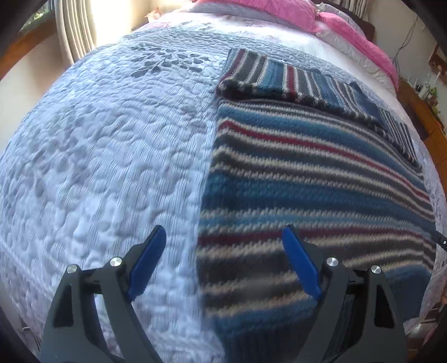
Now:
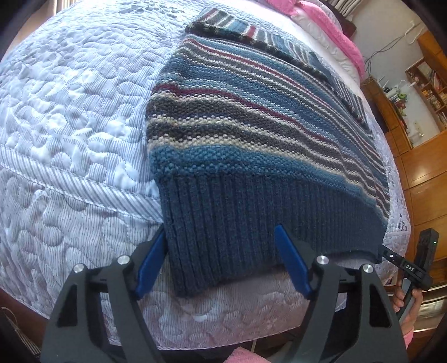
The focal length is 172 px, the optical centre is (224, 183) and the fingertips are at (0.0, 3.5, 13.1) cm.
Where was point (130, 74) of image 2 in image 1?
[165, 200]
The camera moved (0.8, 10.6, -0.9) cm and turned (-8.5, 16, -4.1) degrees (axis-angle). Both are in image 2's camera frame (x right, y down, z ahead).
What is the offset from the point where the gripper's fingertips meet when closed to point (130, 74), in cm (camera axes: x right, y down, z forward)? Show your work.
In image 1: (165, 200)
Lens distortion: too large to triangulate
Estimated depth ~ 13.6 cm
Right of the camera ~ -10.0 cm
Down from the camera ~ -11.7 cm
Offset = (right, down, depth) - fingertips = (-10.0, -11.7, 13.6) - (0.0, 3.5, 13.1) = (-10.0, -15.2, 0.5) cm
Between the fingers? no
